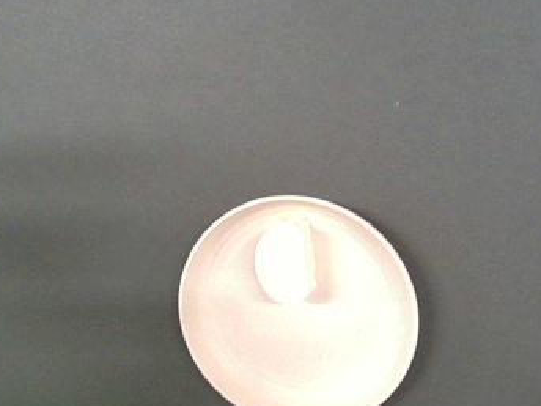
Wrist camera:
Need depth of point (131, 381) from the camera. (in centimeters) Digits only.
55.9
how far point (480, 365) from point (345, 228)
(in centimeters) Digits only.
15.8
Depth difference? point (7, 112) vs. point (419, 140). (in centimeters) Digits only.
8.3
What's the z-distance of point (345, 228) from the camera in centimeters? Digits only.
47.2
Find the distance between point (480, 365) and the camera. (in centimeters) Digits only.
47.4
